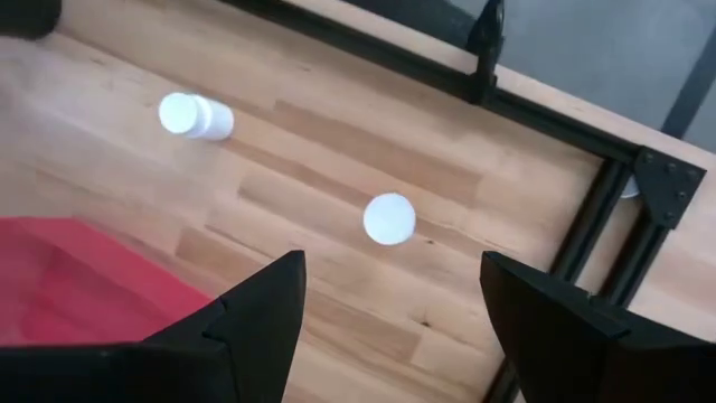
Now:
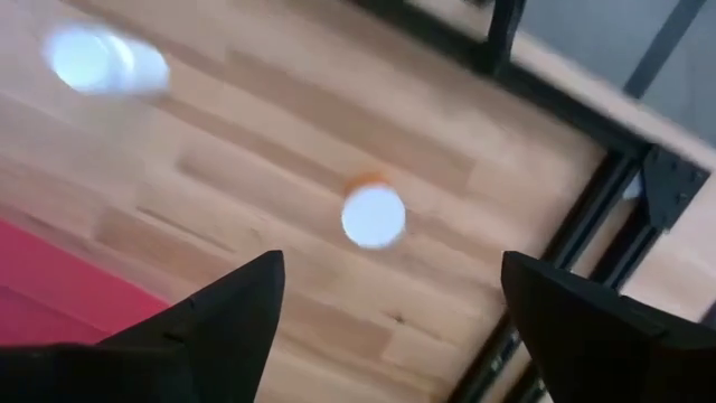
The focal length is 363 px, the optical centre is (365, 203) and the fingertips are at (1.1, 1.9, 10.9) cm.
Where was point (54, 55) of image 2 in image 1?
[162, 112]
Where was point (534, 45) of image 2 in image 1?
[518, 76]
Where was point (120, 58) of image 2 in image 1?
[203, 111]
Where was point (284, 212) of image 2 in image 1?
[320, 226]
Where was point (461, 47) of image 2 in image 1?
[456, 83]
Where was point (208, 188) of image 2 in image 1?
[260, 209]
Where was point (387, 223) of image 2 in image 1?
[400, 225]
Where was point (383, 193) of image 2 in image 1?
[397, 202]
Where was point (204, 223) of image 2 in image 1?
[256, 238]
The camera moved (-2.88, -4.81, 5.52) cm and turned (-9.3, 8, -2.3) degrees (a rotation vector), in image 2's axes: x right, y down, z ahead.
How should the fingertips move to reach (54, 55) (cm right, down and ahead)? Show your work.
Match in image 1: (162, 112)
Lens distortion: small
Corrected for the turn = (162, 112) rotated by (9.3, -8, 2.3) degrees = (79, 22)
Disparity in y = 22 - 55 = -33 px
Pixels from centre = 22 - 203 = -181 px
Depth = (focal length · move down - pixels from centre · move ahead) / disparity = (363 · (-4.81) - (-181) · 5.52) / (-33) = (-1746.03 - (-999.12)) / (-33) = -746.91 / (-33) = 22.6 cm
Right of the camera ≈ -19.7 cm
Down from the camera ≈ -9.3 cm
Offset = (right, down, depth) - fingertips = (-19.7, -9.3, 22.6) - (1.1, 1.9, 10.9) = (-20.8, -11.2, 11.7) cm
Is that point where the fingertips would close? no
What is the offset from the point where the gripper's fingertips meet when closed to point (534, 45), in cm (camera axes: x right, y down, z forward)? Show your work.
Match in image 1: (518, 76)
Lens distortion: small
Corrected for the turn = (518, 76) rotated by (9.3, -8, 2.3) degrees = (476, 19)
Disparity in x = 476 - 534 = -58 px
Pixels from centre = 476 - 365 = 111 px
Depth = (focal length · move right - pixels from centre · move ahead) / disparity = (363 · (-2.88) - 111 · 5.52) / (-58) = (-1045.44 - 612.72) / (-58) = -1658.16 / (-58) = 28.6 cm
Right of the camera ≈ 13.4 cm
Down from the camera ≈ -12.6 cm
Offset = (right, down, depth) - fingertips = (13.4, -12.6, 28.6) - (1.1, 1.9, 10.9) = (12.3, -14.5, 17.7) cm
Is that point where the fingertips would close? no
